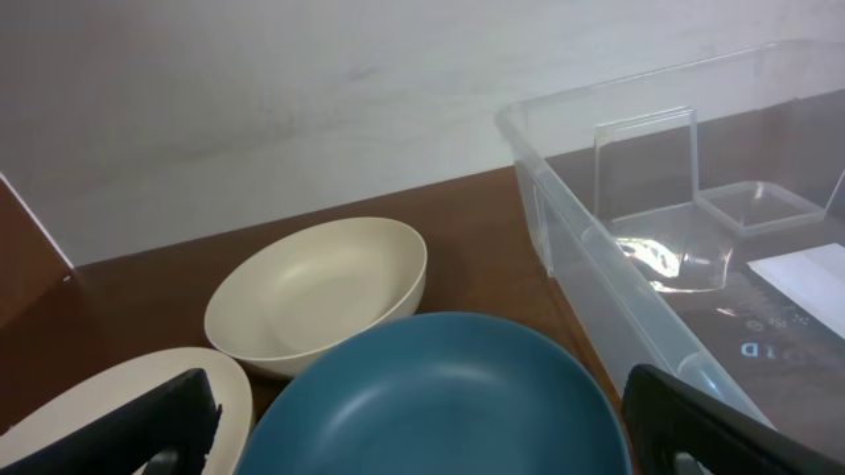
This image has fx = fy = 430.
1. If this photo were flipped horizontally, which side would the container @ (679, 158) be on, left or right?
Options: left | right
left
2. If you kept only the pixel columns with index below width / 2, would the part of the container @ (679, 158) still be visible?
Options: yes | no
no
